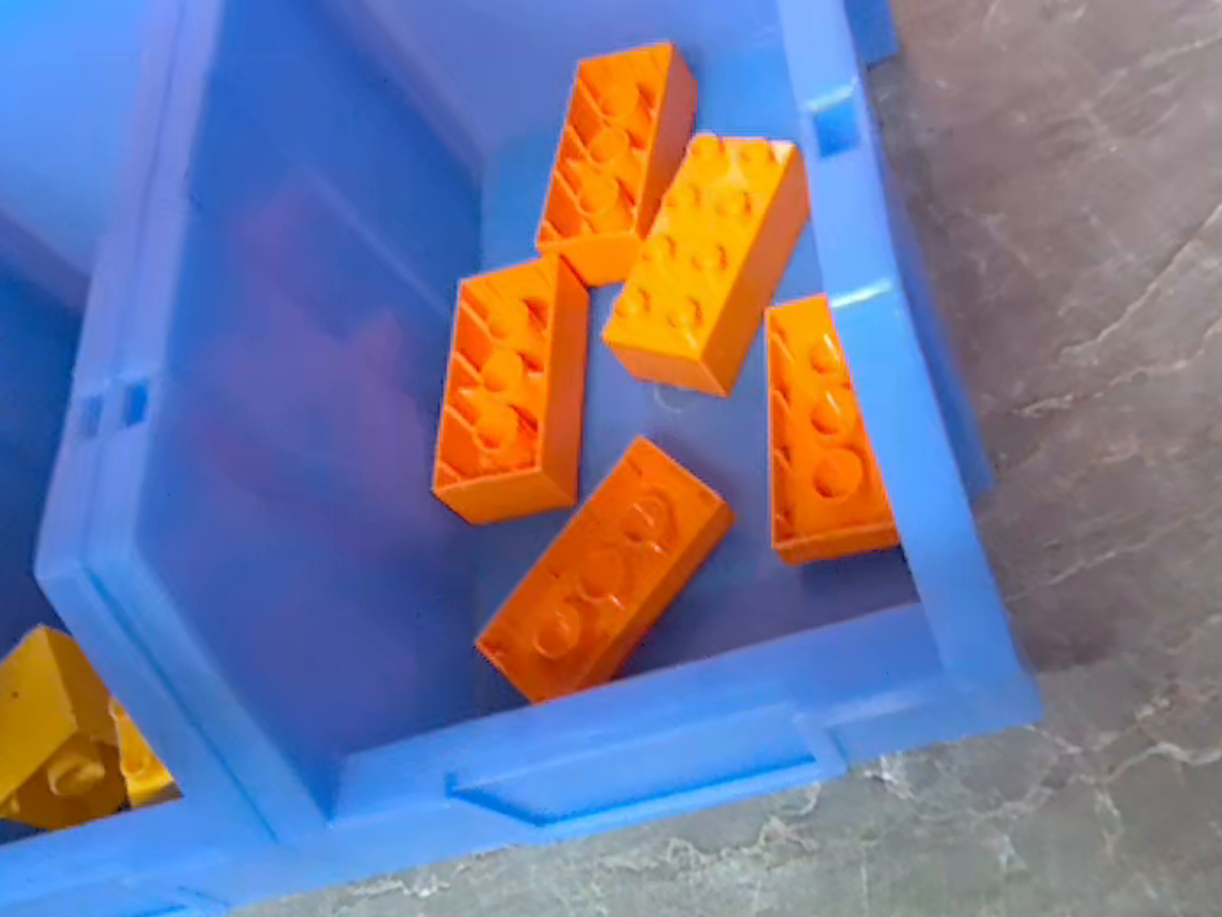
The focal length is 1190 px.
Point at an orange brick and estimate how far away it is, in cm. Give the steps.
Location: (641, 534)
Edges: (519, 688), (690, 472)
Size in the image = sqrt((690 - 519)**2 + (688 - 472)**2) = 275 px
Actual size ~ 6.4 cm
Distance from the camera = focal length * actual size / size in the image = 1190 * 6.4 / 275 = 27.7 cm
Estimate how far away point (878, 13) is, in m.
0.33
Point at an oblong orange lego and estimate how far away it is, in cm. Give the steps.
Location: (512, 409)
Edges: (500, 520), (523, 265)
Size in the image = sqrt((523 - 500)**2 + (520 - 265)**2) = 256 px
Actual size ~ 6.9 cm
Distance from the camera = focal length * actual size / size in the image = 1190 * 6.9 / 256 = 32.1 cm
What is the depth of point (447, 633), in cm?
30.0
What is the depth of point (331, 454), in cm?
27.8
